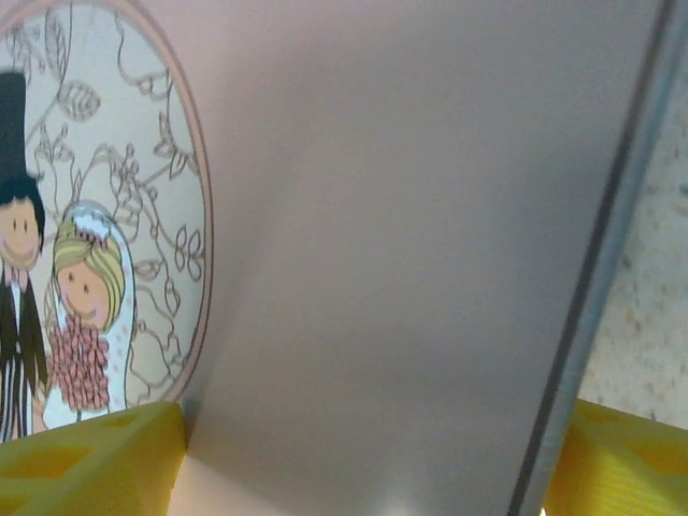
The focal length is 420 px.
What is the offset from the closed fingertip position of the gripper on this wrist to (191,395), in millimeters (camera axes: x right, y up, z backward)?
(-36, 5, -1)

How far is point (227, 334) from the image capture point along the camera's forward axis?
0.089 m

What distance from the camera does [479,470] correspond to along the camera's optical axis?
0.070 meters

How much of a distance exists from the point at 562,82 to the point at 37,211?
0.419 feet

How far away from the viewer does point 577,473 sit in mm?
73

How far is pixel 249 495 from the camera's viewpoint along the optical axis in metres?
0.089

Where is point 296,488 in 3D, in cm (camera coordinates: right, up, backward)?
(-1.0, -4.5, -8.4)

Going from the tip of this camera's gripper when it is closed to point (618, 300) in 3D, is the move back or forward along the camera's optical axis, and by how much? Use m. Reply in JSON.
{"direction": "forward", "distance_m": 0.032}

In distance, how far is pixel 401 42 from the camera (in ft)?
0.236

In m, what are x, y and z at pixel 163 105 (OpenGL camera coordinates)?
(-0.041, 0.035, -0.094)

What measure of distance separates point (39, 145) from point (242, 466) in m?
0.098

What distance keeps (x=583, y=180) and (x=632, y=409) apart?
0.100m

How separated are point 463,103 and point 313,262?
3.8cm

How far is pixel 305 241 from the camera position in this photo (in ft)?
0.265

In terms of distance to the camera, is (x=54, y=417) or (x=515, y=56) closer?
(x=515, y=56)

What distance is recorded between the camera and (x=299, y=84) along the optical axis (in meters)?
0.080

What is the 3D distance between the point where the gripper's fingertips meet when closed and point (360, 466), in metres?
0.015

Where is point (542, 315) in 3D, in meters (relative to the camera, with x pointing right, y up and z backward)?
(0.030, -0.008, -0.065)

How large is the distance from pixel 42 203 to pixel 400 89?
0.100 m

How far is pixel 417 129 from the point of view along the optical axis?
0.071 meters

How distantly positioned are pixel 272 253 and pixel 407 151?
33 mm

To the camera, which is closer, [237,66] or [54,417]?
[237,66]

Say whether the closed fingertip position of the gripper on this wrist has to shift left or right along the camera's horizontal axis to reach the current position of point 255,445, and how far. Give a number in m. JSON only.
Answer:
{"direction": "left", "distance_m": 0.020}

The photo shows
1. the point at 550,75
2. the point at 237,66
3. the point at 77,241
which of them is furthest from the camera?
the point at 77,241

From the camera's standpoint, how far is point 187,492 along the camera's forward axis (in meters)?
0.095

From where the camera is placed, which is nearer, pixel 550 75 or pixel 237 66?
pixel 550 75

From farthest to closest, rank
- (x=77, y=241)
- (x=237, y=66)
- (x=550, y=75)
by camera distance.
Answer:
(x=77, y=241), (x=237, y=66), (x=550, y=75)
